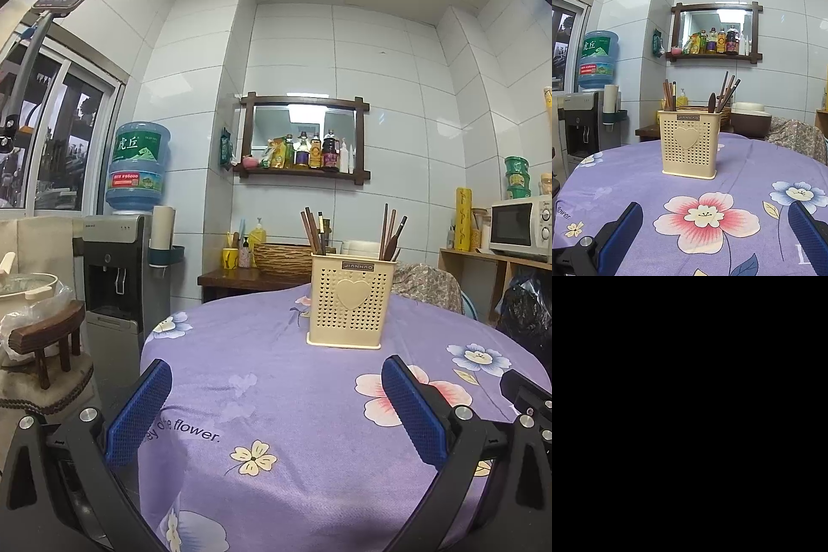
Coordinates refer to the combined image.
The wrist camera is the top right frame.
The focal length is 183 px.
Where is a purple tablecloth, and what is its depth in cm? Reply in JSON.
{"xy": [644, 173], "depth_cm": 43.6}
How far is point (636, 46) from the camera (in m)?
1.00
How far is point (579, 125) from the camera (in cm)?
88.9
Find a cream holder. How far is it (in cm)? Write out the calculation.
Location: (689, 149)
Edge pixels: (660, 140), (717, 146)
Size in pixels = sqrt((717 - 660)**2 + (146 - 140)**2) = 57 px
Real size ~ 13.5 cm
Depth = focal length * real size / size in pixels = 183 * 13.5 / 57 = 43.3 cm
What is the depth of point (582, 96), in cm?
82.4
